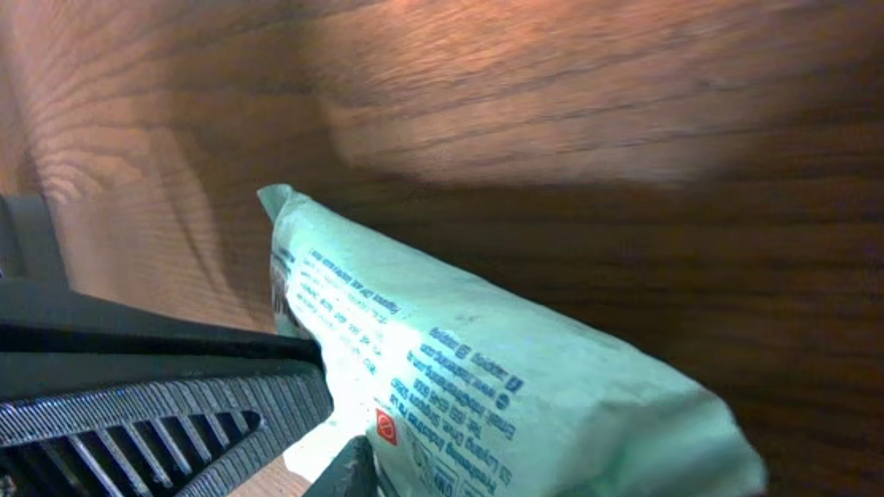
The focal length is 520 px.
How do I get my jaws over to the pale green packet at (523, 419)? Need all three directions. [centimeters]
1.0 to the right, 2.7 up and 1.8 back
